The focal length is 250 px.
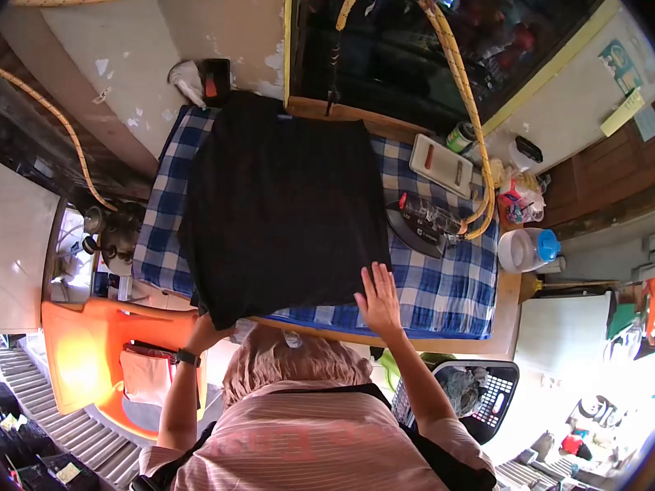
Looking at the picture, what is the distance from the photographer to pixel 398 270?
2.009 feet

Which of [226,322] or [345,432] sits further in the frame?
[226,322]

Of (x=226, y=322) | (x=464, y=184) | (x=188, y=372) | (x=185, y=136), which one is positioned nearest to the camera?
(x=188, y=372)

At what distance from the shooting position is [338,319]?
580mm

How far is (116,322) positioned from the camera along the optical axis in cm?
67.9

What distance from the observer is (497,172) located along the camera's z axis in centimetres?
63.5

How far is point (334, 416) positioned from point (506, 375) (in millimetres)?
1024

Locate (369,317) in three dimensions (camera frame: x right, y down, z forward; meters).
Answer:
(0.089, 0.153, 0.516)

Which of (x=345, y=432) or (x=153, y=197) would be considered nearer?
(x=345, y=432)

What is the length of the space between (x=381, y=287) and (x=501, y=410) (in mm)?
941

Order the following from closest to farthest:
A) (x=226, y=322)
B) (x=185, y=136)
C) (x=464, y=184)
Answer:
1. (x=226, y=322)
2. (x=185, y=136)
3. (x=464, y=184)

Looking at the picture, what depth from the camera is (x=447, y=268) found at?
634mm

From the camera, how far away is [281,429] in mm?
202

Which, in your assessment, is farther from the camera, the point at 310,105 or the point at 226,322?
the point at 310,105

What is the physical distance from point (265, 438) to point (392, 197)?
0.596 m

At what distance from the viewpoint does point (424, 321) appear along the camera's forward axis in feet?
1.978

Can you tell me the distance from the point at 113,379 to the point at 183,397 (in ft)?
2.507

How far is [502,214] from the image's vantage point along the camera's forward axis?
0.721 metres

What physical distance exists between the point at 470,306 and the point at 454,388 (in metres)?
0.477

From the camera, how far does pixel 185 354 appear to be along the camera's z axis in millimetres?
422

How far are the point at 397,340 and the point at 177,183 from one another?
647 mm

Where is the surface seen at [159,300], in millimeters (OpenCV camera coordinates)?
(-953, 322, 1189)

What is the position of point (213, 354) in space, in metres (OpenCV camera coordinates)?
(-0.679, 0.666, 1.313)
